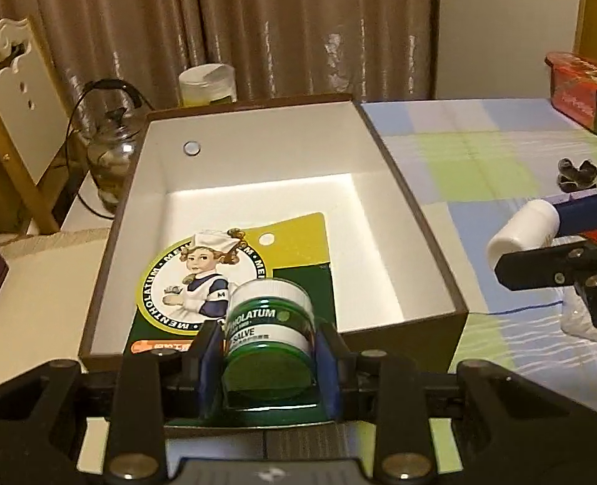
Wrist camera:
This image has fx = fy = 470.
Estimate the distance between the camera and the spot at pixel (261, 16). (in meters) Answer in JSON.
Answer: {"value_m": 1.45}
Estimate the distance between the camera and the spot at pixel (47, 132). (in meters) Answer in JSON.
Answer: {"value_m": 1.08}
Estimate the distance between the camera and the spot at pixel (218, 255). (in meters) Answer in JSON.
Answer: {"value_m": 0.21}
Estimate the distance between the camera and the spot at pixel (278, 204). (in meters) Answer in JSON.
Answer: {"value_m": 0.56}
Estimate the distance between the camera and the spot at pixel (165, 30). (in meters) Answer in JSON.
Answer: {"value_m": 1.44}
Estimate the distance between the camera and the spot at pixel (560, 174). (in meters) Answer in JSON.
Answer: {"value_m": 0.57}
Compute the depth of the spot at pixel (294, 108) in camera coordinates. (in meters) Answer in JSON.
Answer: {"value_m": 0.52}
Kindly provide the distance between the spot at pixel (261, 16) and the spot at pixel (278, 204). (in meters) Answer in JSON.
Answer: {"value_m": 1.15}
